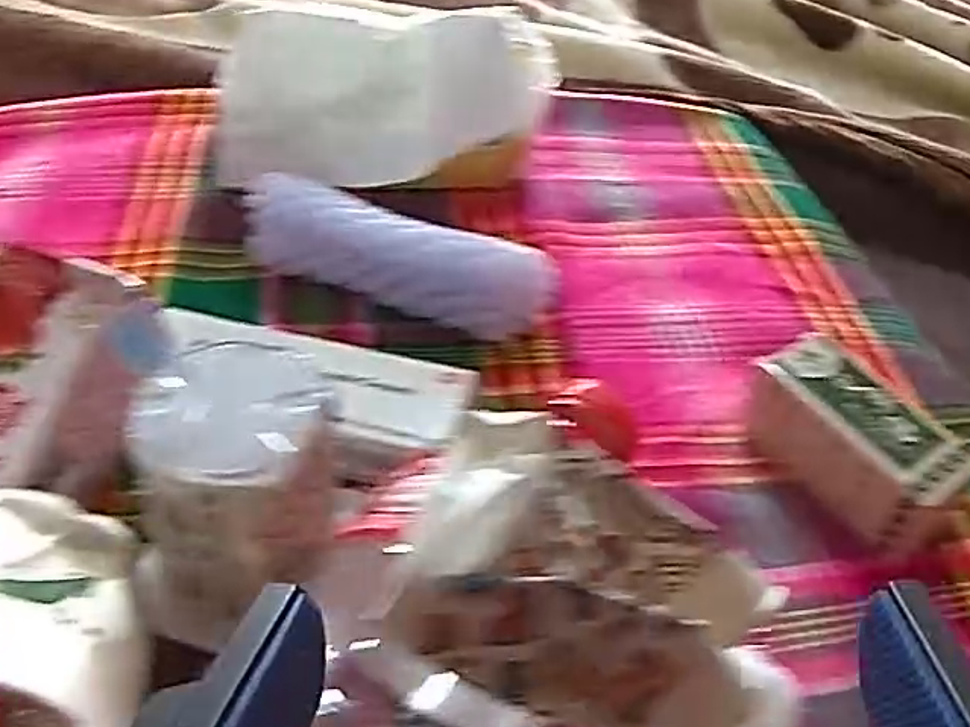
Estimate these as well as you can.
1. Along the camera's axes, how far is it from the lilac brush seen at (x=478, y=284) to the box seen at (x=858, y=448) in each of left/right, up/down and forward/back?
Options: right: 0.113 m, then down: 0.050 m, then back: 0.045 m | left: 0.113 m, then down: 0.050 m, then back: 0.045 m | left: 0.113 m, then up: 0.050 m, then back: 0.045 m | right: 0.113 m, then up: 0.050 m, then back: 0.045 m
right: 0.113 m, then down: 0.050 m, then back: 0.045 m
2. Does the box seen at (x=858, y=448) exceed the width that fits between gripper fingers opened to 0.05 m?
Options: Yes | No
No
